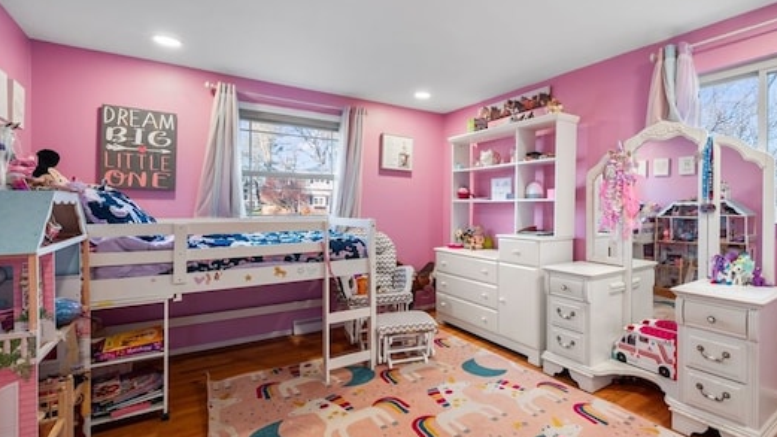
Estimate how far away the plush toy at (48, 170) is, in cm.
195.7
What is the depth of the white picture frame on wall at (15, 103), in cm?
239.5
